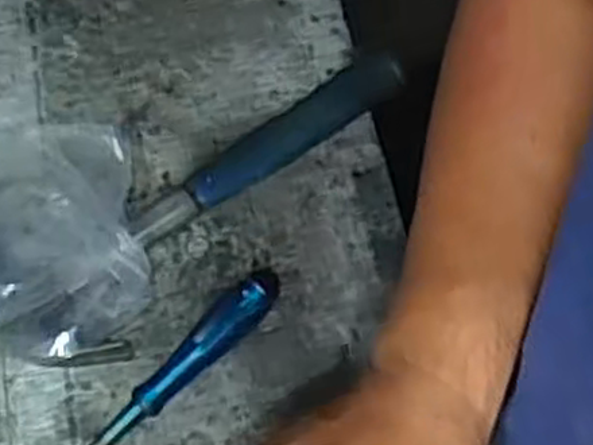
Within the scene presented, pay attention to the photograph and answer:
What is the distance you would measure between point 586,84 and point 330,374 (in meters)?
0.272

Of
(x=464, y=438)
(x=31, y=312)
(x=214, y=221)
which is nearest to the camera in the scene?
(x=464, y=438)

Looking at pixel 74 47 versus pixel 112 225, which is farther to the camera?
pixel 74 47

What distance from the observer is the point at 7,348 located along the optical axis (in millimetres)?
613

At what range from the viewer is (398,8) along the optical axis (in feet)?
5.375

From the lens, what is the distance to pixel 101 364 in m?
0.610

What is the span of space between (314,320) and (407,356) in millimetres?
201

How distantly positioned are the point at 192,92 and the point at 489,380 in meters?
0.358

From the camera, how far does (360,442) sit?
0.400m

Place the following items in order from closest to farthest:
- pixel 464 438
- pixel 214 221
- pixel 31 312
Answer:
pixel 464 438, pixel 31 312, pixel 214 221

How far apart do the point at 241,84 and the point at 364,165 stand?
0.366 ft

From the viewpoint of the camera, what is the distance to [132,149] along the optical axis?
66.5 cm

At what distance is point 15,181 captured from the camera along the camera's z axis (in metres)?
0.650

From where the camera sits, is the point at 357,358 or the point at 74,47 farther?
the point at 74,47

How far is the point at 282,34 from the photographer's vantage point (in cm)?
71.9

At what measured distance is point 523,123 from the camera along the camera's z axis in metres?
0.428

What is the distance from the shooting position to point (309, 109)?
0.675 meters

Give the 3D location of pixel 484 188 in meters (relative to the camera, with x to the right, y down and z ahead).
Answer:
(0.083, -0.015, 0.429)

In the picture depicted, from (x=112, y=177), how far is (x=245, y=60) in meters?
0.135

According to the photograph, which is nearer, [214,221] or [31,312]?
[31,312]

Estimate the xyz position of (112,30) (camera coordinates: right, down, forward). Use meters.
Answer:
(-0.141, -0.147, 0.714)

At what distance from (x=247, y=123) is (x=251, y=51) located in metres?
0.065

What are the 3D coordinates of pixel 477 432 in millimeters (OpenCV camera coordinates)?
(76, 88, 407)
